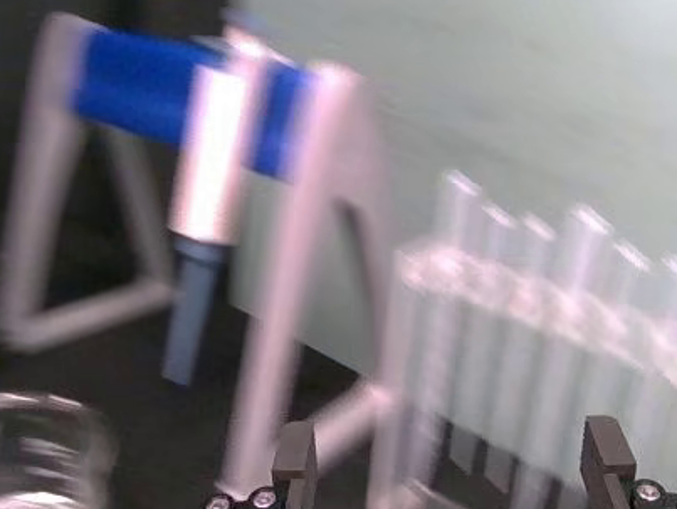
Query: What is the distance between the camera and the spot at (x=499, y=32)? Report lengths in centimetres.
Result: 74.4 cm
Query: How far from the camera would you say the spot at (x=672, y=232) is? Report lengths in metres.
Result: 0.673 m
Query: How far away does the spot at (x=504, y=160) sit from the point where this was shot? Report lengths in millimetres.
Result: 786 mm
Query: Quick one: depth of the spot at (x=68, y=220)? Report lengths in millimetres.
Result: 878 mm
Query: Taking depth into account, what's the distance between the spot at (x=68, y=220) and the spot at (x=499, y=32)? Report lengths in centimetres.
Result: 58.8 cm
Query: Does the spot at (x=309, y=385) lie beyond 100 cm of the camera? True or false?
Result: false
